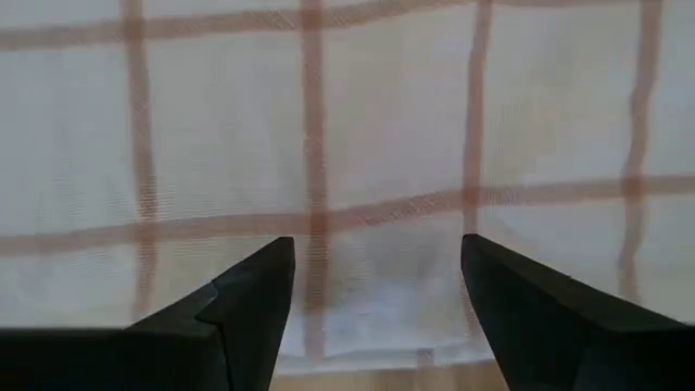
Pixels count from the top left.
Relative to the camera, the point at (264, 129) sits at a depth of twelve centimetres.
Relative to the camera, the point at (32, 90) sits at a depth of eleven centimetres.
Relative to the camera, the point at (656, 216) sits at a depth of twelve centimetres.
Relative to the camera, the point at (41, 160) sits at a depth of twelve centimetres.
Relative to the camera, the point at (520, 284) sits at a depth of eight centimetres.
